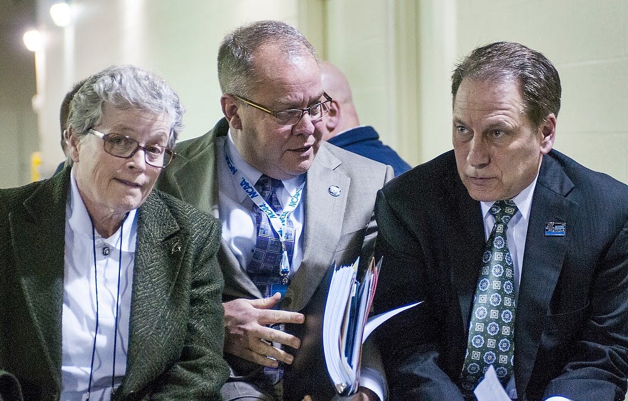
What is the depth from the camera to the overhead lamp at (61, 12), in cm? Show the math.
Opposite edges: (62, 0), (62, 27)
Actual size across the view ≈ 17.3 cm
Size in the image = 27 − 0 = 27 px
Focal length ≈ 1380 px
Distance = focal length × actual size / size in the image = 1380 × 17.3 / 27 = 884.2 cm
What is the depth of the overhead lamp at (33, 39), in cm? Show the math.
Opposite edges: (32, 29), (33, 52)
Actual size across the view ≈ 13.9 cm
Size in the image = √((33 − 32)² + (52 − 29)²) = 23 px
Distance = focal length × actual size / size in the image = 1380 × 13.9 / 23 = 834.0 cm
